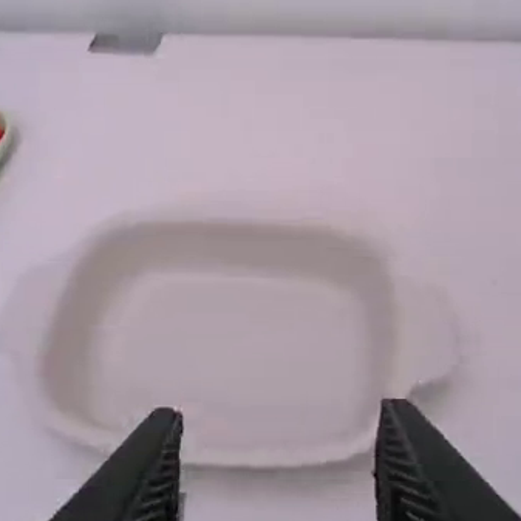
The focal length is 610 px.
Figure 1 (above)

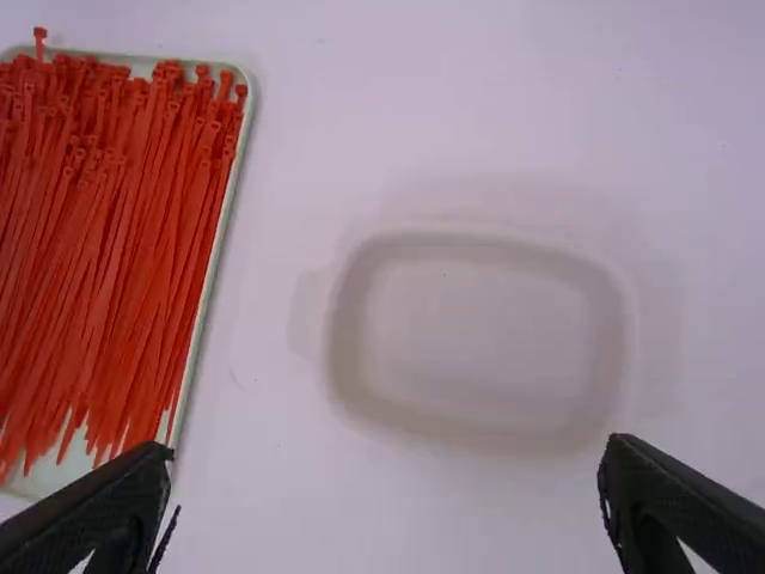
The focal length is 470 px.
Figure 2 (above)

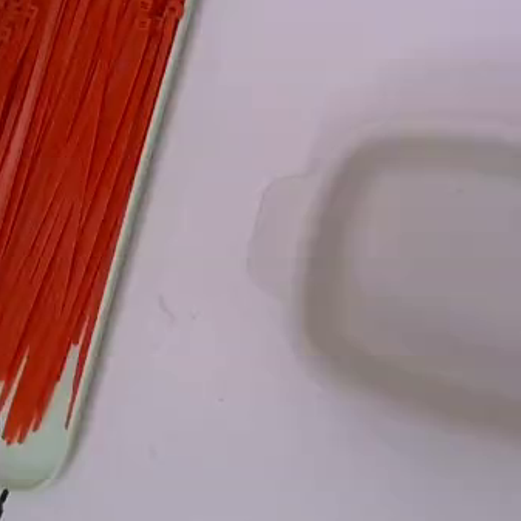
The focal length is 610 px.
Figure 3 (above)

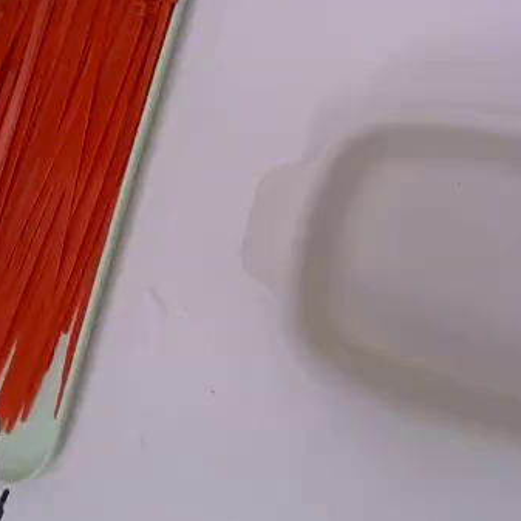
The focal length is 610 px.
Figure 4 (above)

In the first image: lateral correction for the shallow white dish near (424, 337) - Right.
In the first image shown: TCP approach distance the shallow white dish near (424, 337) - 19.4 cm.
